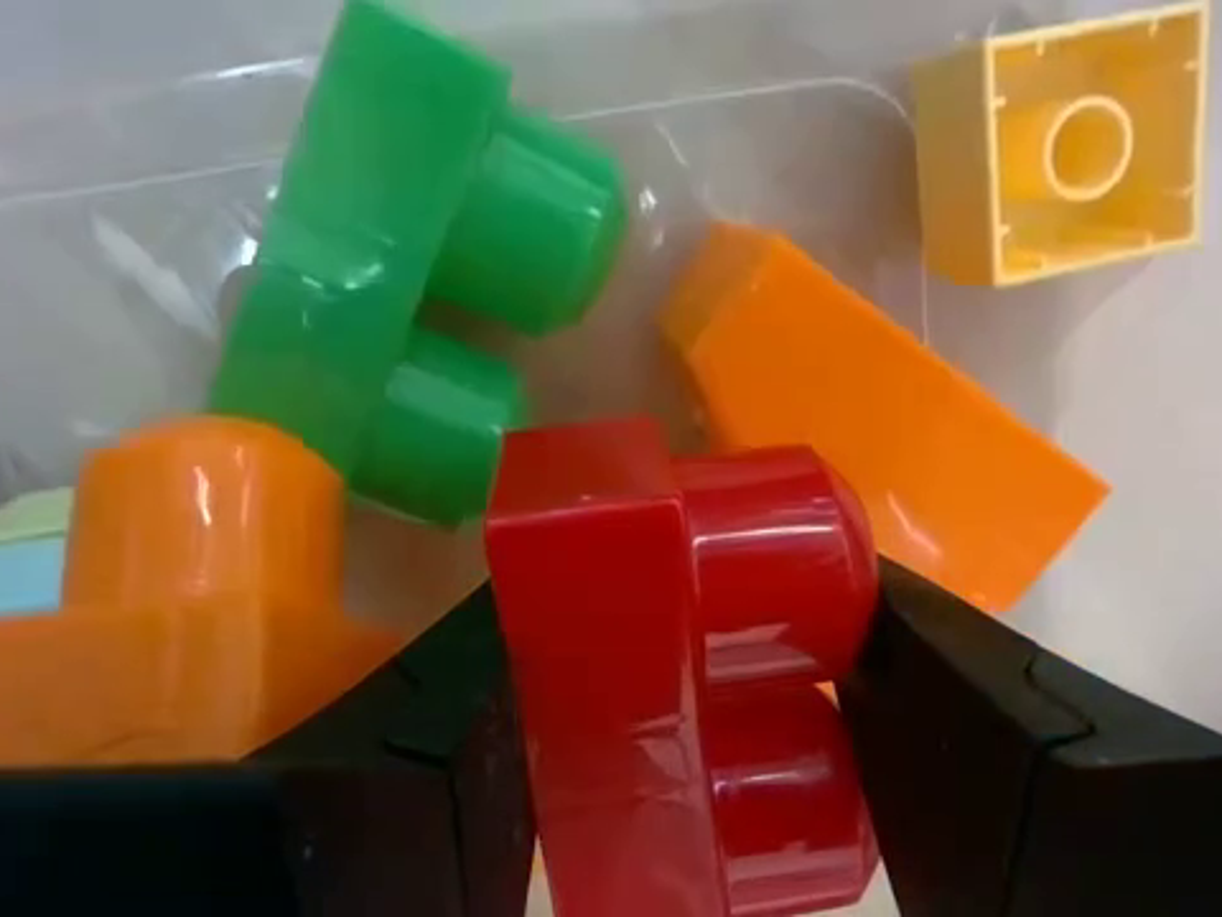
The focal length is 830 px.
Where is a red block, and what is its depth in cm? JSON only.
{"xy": [683, 564], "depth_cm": 7.7}
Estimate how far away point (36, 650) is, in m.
0.078
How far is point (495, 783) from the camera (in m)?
0.071
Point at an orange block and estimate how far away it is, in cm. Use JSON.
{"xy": [818, 378], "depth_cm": 10.6}
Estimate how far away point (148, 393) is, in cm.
13.0
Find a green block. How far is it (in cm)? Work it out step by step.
Position in the image: (451, 202)
Edges: (276, 205), (539, 332)
Apparent span = √((539 - 276)² + (332 - 205)²) = 292 px
Real span ≈ 3.7 cm
Depth = focal length · real span / apparent span = 830 · 3.7 / 292 = 10.5 cm
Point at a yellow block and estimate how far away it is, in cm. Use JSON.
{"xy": [1062, 110], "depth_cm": 11.0}
